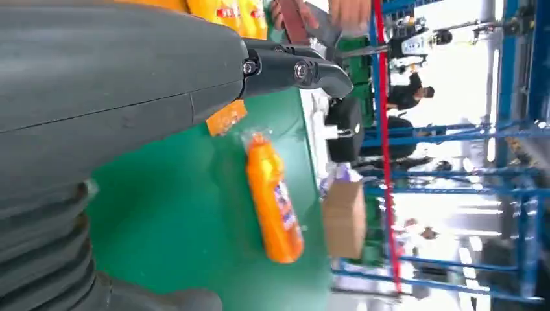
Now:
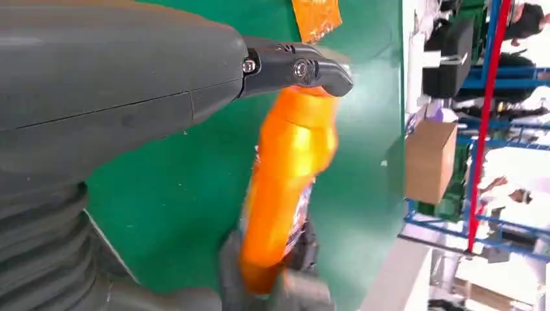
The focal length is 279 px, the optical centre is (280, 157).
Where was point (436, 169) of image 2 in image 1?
[351, 225]
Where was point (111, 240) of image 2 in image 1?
out of view
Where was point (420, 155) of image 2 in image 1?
[335, 214]
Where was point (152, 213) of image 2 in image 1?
out of view
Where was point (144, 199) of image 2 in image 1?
out of view
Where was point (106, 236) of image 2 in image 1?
out of view
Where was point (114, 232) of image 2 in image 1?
out of view
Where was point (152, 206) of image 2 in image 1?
out of view
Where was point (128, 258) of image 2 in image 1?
out of view
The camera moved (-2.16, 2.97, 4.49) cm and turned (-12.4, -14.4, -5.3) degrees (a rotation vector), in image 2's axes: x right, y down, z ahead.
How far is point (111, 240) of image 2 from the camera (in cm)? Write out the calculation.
Same point in image 1: out of view, so can't triangulate
Depth by eye ≈ 27.1 cm
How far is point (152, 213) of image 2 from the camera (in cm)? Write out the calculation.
Same point in image 1: out of view, so can't triangulate
Depth by eye ≈ 30.0 cm
